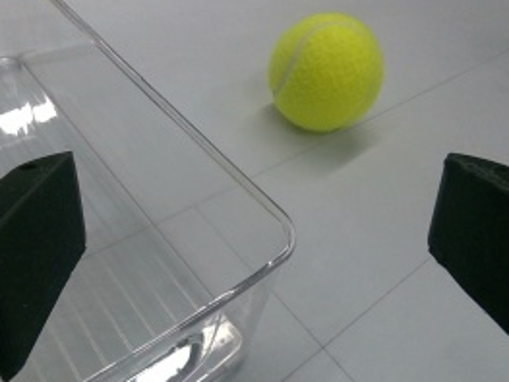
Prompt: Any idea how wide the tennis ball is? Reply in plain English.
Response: The tennis ball measures 6.2 centimeters across.

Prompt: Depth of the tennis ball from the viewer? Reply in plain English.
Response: The tennis ball has a depth from the camera of 21.9 centimeters.

